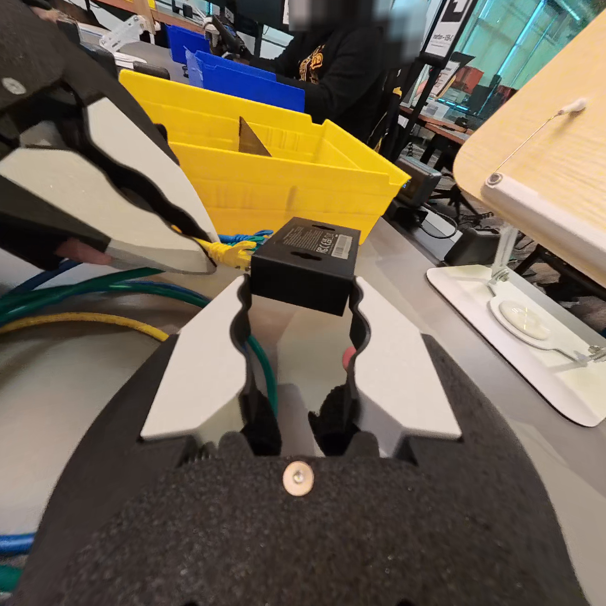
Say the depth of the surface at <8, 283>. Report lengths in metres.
0.184

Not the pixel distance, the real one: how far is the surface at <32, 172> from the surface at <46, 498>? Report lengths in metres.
0.143

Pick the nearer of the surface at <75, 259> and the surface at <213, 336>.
surface at <213, 336>

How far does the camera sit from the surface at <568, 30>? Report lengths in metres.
4.471

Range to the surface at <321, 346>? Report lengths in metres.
0.221

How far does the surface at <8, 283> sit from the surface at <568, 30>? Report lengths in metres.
8.070

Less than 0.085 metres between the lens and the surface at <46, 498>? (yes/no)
No

